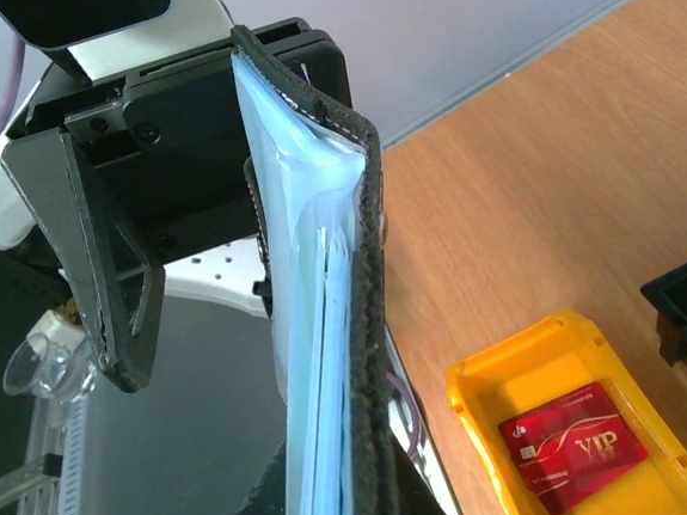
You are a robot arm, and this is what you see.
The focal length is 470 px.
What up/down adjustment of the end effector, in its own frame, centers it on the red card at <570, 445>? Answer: 20.6cm down
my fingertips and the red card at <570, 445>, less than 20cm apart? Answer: No
